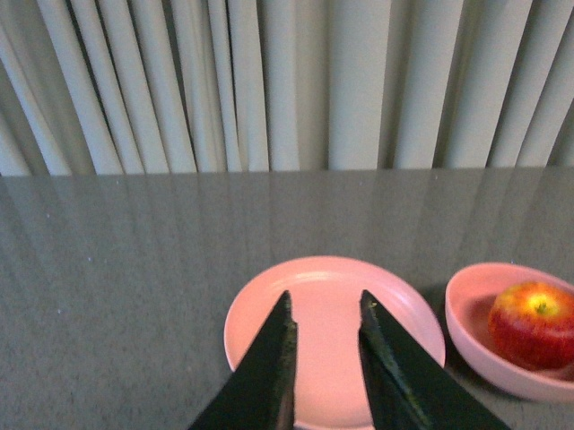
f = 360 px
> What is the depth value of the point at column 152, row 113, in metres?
0.63
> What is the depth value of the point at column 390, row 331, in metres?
0.08
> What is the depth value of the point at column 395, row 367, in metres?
0.07
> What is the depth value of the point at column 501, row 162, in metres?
0.70
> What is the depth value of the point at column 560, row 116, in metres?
0.63
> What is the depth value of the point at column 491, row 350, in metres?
0.32
